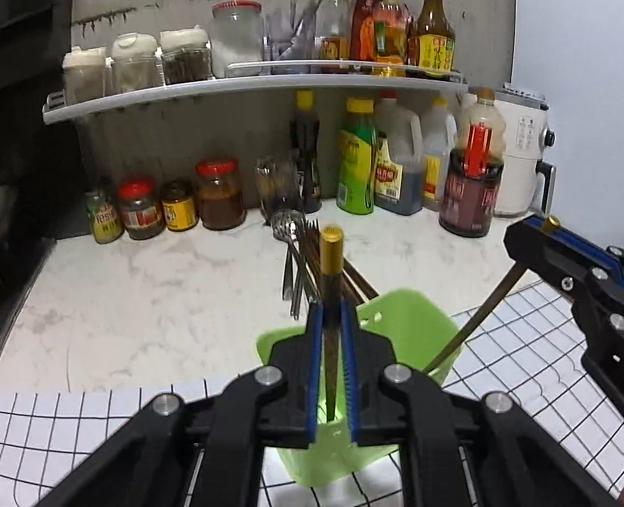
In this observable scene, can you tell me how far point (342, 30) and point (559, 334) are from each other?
0.631m

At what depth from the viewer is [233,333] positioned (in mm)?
404

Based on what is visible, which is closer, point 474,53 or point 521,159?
point 521,159

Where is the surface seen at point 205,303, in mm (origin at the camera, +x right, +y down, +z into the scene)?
(-153, 73, 449)

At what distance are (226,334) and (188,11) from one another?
565 mm

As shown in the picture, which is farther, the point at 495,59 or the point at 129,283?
the point at 495,59

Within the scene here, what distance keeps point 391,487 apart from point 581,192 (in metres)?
0.760

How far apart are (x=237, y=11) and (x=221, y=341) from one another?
0.497 meters

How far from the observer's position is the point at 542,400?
28.0 cm

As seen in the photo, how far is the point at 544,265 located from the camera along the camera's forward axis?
10.3 cm

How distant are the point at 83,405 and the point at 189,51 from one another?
0.525m

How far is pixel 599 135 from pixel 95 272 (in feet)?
3.568

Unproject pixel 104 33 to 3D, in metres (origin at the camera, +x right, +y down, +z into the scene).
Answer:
(-0.403, -0.405, 0.417)

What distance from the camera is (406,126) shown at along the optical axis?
2.021 feet

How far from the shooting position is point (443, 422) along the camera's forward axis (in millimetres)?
61

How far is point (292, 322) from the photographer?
1.388 ft

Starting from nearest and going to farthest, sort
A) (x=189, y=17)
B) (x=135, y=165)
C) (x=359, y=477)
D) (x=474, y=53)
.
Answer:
(x=359, y=477)
(x=189, y=17)
(x=135, y=165)
(x=474, y=53)

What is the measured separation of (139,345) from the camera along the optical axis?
37.2 centimetres

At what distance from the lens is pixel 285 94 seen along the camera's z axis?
0.591 metres

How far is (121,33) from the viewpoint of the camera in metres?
0.431

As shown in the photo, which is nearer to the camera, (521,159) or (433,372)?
(433,372)

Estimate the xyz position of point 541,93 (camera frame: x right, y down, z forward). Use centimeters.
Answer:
(58.9, -40.6, 61.3)

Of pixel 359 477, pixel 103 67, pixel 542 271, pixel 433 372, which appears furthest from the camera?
pixel 103 67
